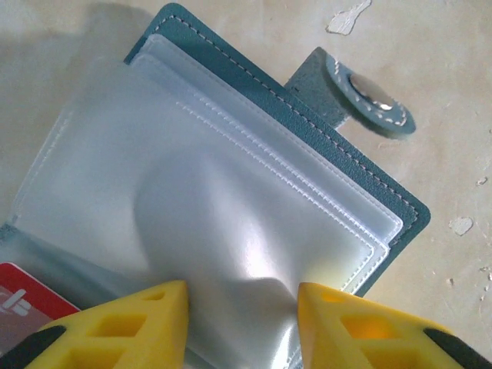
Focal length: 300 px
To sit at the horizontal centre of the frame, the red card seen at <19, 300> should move right.
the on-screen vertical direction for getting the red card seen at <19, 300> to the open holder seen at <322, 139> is up
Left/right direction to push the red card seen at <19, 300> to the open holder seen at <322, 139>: right.
